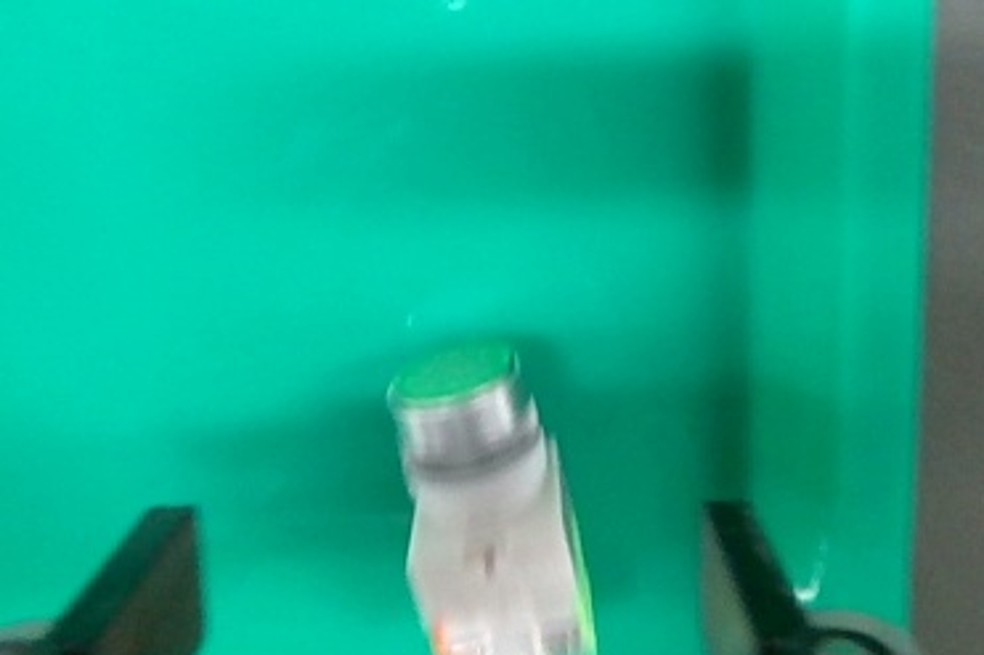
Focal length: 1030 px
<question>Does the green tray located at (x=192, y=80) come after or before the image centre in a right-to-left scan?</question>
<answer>After</answer>
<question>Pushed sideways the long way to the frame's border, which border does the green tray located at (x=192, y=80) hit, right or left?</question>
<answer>Right</answer>
